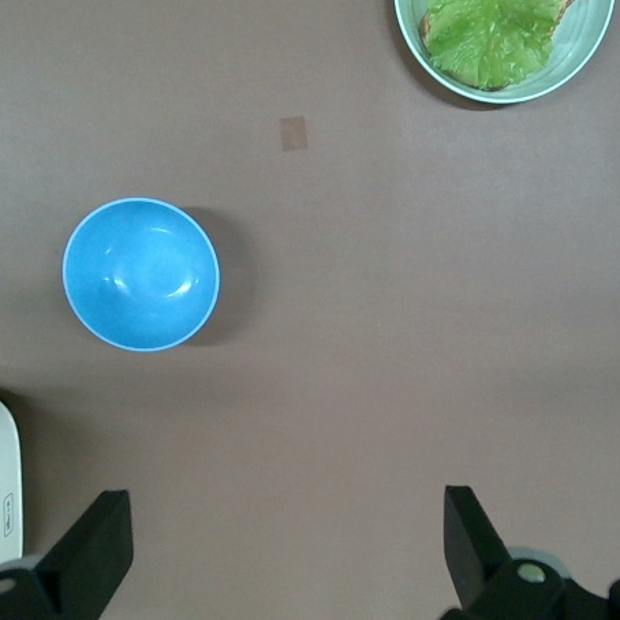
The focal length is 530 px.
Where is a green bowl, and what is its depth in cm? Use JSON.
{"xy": [585, 22], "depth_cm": 48.4}
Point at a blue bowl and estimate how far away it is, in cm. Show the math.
Location: (142, 265)
Endpoints: (63, 274), (219, 274)
Span in the image = 219 - 63 = 156 px
Physical span: about 13.4 cm
Depth = focal length * physical span / span in the image = 530 * 13.4 / 156 = 45.5 cm
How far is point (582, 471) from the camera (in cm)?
56.2
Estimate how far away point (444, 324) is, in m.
0.531
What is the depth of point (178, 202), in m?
0.504
